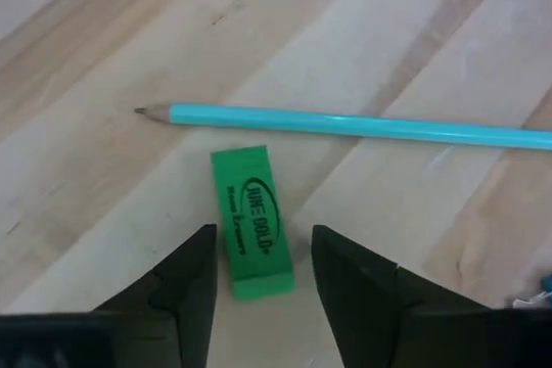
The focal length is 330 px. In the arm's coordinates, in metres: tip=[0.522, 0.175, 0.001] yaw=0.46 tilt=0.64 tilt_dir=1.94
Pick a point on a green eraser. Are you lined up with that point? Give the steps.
Green eraser: at (251, 237)
Where the gripper would land if lowered straight down: (273, 238)
Offset right in the image ≈ -0.008 m
Offset up in the image ≈ 0.000 m
Image right, in the arm's axes = (cos(yaw), sin(yaw)) = (cos(0.46), sin(0.46)) = (0.896, 0.444)
Image up, in the arm's axes = (-sin(yaw), cos(yaw)) = (-0.444, 0.896)
Move = offset right * image right + offset up * image up = -0.008 * (0.896, 0.444) + 0.000 * (-0.444, 0.896) = (-0.007, -0.004) m
Target = tip + move = (0.522, 0.175) + (-0.007, -0.004) = (0.515, 0.171) m
Distance to move = sqrt((-0.007)^2 + (-0.004)^2) = 0.008 m
Lined up (within 0.02 m)? 0.008 < 0.02, so yes
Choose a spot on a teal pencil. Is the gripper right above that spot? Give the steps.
Teal pencil: at (355, 126)
Where the gripper would land if lowered straight down: (273, 238)
Offset right in the image ≈ 0.029 m
Offset up in the image ≈ 0.038 m
Image right, in the arm's axes = (cos(yaw), sin(yaw)) = (cos(0.46), sin(0.46)) = (0.896, 0.444)
Image up, in the arm's axes = (-sin(yaw), cos(yaw)) = (-0.444, 0.896)
Move = offset right * image right + offset up * image up = 0.029 * (0.896, 0.444) + 0.038 * (-0.444, 0.896) = (0.009, 0.047) m
Target = tip + move = (0.522, 0.175) + (0.009, 0.047) = (0.531, 0.222) m
Distance to move = sqrt(0.009^2 + 0.047^2) = 0.048 m
Lined up (within 0.02 m)? 0.048 >= 0.02, so no
